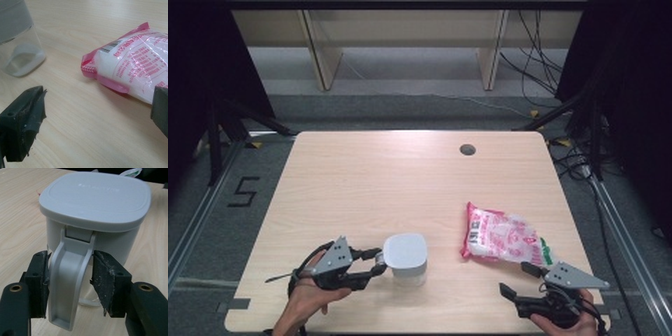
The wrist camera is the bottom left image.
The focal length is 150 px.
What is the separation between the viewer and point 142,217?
4.03 inches

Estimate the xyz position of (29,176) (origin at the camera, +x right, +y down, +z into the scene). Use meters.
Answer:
(-0.179, -0.252, 0.479)

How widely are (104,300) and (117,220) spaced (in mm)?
51

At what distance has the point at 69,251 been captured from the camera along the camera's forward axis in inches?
3.91

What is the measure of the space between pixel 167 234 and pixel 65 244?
9.90 inches

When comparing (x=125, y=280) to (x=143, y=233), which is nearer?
(x=125, y=280)

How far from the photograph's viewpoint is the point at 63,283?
92mm

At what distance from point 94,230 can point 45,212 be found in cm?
3.1

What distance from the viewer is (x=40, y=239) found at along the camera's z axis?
0.803ft

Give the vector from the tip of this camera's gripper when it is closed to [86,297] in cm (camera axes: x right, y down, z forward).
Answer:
(1.2, 4.4, 5.9)

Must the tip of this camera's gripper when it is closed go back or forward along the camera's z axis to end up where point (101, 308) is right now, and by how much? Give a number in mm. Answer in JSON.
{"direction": "forward", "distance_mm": 57}

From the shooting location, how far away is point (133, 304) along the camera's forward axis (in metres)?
0.070

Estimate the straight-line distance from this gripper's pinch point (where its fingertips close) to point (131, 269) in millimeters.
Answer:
128

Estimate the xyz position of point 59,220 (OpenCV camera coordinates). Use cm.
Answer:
(-1.5, -1.8, 8.9)

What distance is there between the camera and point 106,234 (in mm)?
96

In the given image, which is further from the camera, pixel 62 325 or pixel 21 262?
pixel 21 262

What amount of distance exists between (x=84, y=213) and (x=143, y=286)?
47mm

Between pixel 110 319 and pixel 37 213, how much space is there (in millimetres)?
243

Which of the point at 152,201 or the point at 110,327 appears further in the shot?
the point at 152,201

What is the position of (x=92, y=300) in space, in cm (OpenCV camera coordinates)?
(0.8, 5.4, 17.2)

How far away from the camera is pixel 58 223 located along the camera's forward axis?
0.309 feet

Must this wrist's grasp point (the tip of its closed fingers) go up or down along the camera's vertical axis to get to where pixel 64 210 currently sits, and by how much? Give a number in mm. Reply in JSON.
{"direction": "up", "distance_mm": 31}

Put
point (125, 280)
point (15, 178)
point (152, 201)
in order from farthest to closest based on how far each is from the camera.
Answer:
point (15, 178)
point (152, 201)
point (125, 280)

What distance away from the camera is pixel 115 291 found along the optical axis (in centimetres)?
7.7

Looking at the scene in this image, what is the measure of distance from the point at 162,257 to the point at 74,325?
0.169 m

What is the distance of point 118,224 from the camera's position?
0.102 meters

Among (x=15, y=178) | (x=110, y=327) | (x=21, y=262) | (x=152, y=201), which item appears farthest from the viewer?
(x=15, y=178)
